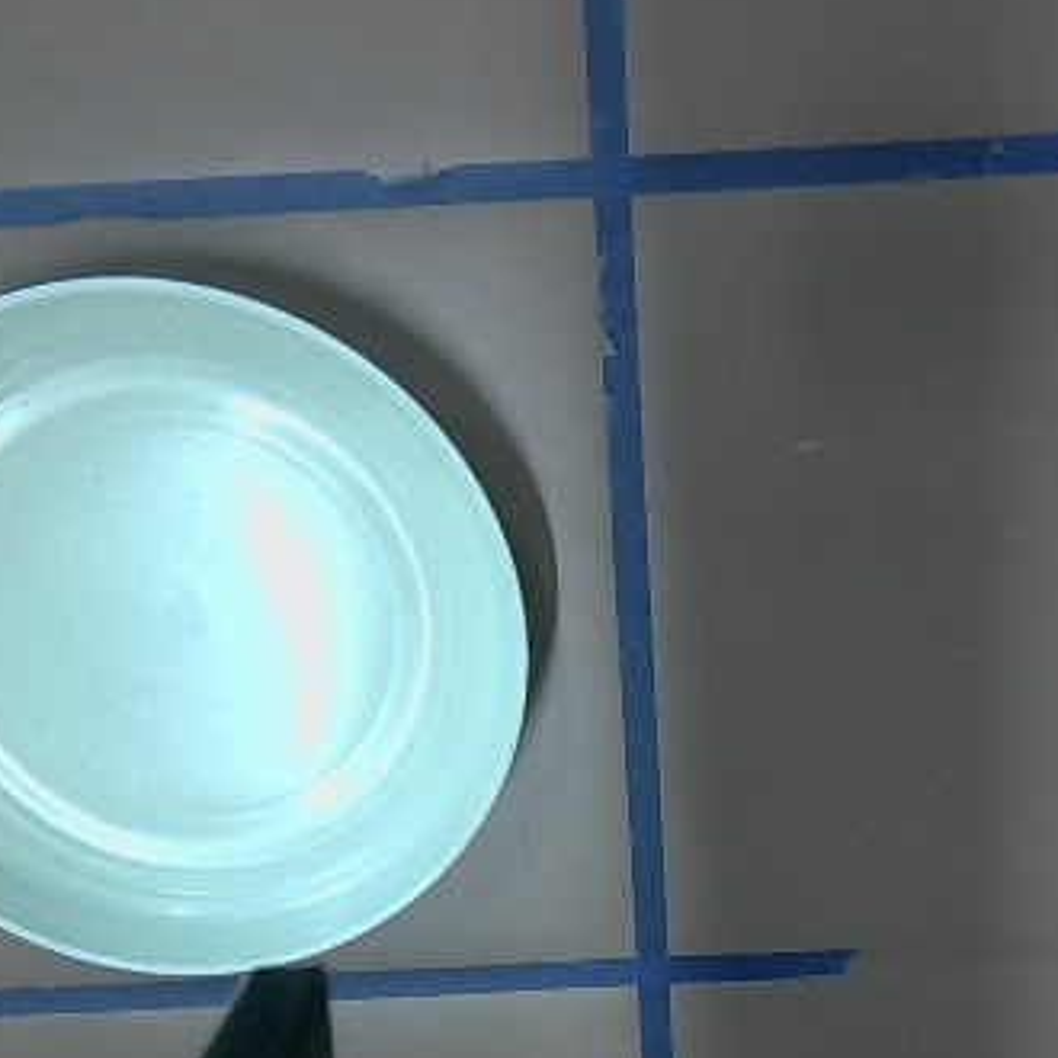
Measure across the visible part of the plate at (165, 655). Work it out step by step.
Physical size ≈ 19.7 cm
Edges: (157, 280), (157, 969)
Apparent size = 969 - 280 = 689 px
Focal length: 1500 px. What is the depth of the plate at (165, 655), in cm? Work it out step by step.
Distance = focal length * physical size / apparent size = 1500 * 19.7 / 689 = 42.9 cm
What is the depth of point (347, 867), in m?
0.435
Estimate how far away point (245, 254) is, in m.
0.392
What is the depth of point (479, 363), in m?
0.402
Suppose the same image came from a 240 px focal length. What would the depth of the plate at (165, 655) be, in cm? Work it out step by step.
Distance = focal length * physical size / apparent size = 240 * 19.7 / 689 = 6.9 cm
